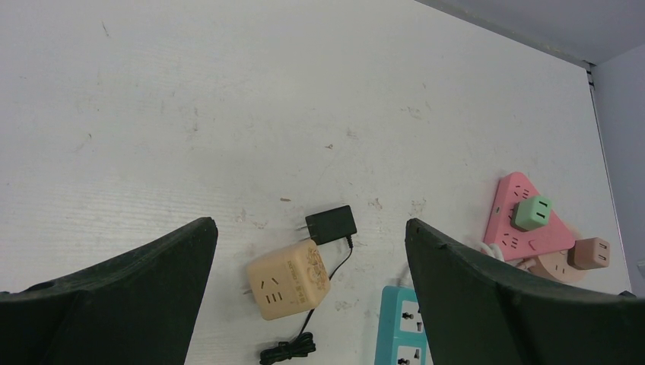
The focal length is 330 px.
- Is the end effector positioned to the left of the tan plug at (287, 273)?
A) No B) Yes
- A
- Imagine someone sliding the tan plug at (287, 273) over to the green plug at (532, 213). Right or left, in the image?
A) right B) left
- A
- With the tan plug at (287, 273) as the destination, does the green plug at (532, 213) travel closer to the camera or farther from the camera?
A) farther B) closer
- B
- In the image, should the tan plug at (287, 273) move up or down to reach the green plug at (532, 213)?
A) down B) up
- B
